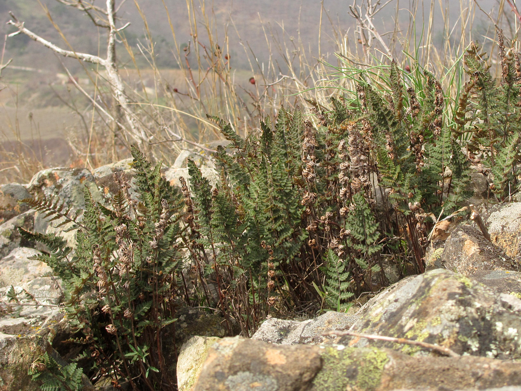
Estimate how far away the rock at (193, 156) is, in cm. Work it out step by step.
Edge pixels: (174, 161), (208, 160)
Actual size ≈ 32.1 cm
Size in pixels = √((208 - 174)² + (161 - 160)²) = 34 px
Focal length ≈ 460 px
Distance from the camera = focal length × actual size / size in pixels = 460 × 32.1 / 34 = 434.3 cm
